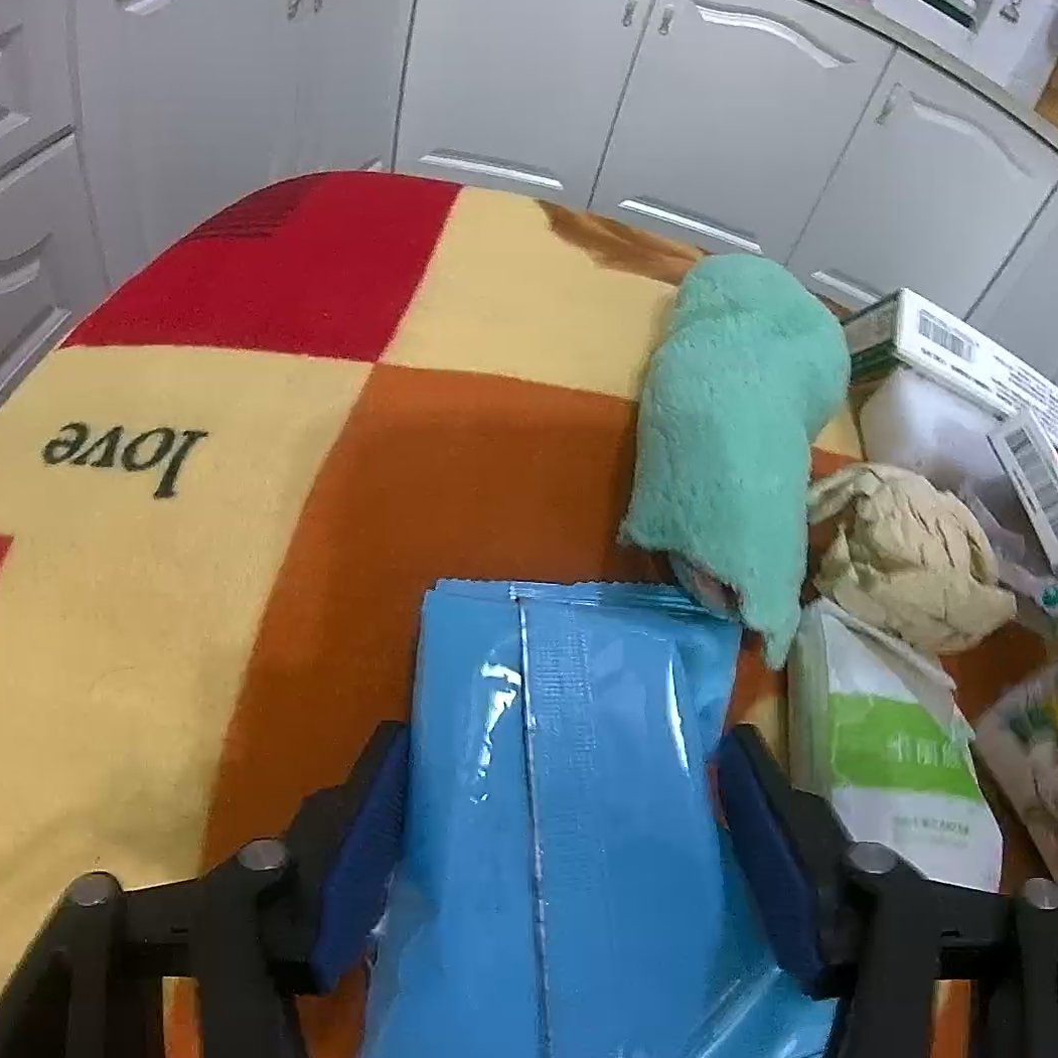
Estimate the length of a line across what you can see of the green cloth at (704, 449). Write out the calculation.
True size ≈ 4.2 cm
Opposite edges: (638, 436), (809, 471)
Apparent size = √((809 - 638)² + (471 - 436)²) = 175 px
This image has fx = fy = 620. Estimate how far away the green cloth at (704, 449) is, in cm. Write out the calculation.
Depth = focal length · true size / apparent size = 620 · 4.2 / 175 = 14.9 cm
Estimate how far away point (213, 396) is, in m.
0.158
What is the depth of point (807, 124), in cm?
90.3
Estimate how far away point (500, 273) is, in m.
0.216
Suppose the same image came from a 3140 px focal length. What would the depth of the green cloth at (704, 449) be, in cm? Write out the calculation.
Depth = focal length · true size / apparent size = 3140 · 4.2 / 175 = 75.4 cm
